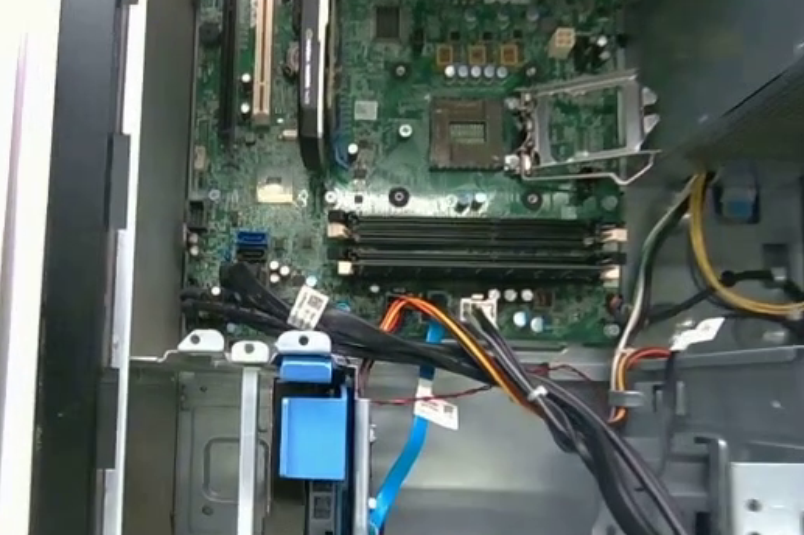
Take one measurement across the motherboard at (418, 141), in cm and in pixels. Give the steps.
Actual size ≈ 24.0 cm
Endpoints: (194, 129), (631, 154)
Apparent size = √((631 - 194)² + (154 - 129)²) = 438 px
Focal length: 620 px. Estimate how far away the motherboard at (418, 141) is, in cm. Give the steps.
Distance = focal length × actual size / apparent size = 620 × 24.0 / 438 = 34.0 cm
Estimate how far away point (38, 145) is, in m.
0.381
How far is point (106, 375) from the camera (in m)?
0.193
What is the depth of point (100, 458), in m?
0.191
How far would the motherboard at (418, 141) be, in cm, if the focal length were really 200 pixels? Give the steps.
Distance = focal length × actual size / apparent size = 200 × 24.0 / 438 = 11.0 cm
